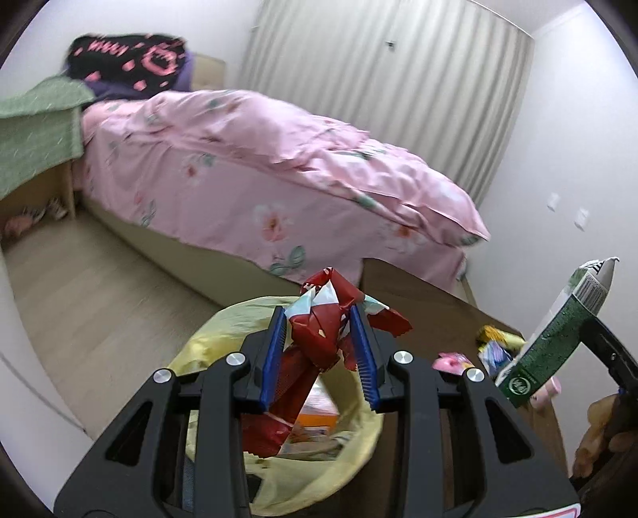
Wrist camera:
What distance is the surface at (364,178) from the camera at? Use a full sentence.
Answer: In camera coordinates, the surface at (364,178) has a depth of 21.3 inches.
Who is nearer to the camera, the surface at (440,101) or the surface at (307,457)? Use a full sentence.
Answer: Of the surface at (440,101) and the surface at (307,457), the camera is closer to the surface at (307,457).
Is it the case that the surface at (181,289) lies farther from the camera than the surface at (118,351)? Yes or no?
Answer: Yes.
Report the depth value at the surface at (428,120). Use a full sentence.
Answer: The range from the camera to the surface at (428,120) is 71.6 inches.
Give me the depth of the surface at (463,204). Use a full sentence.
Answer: The camera is separated from the surface at (463,204) by 18.3 inches.
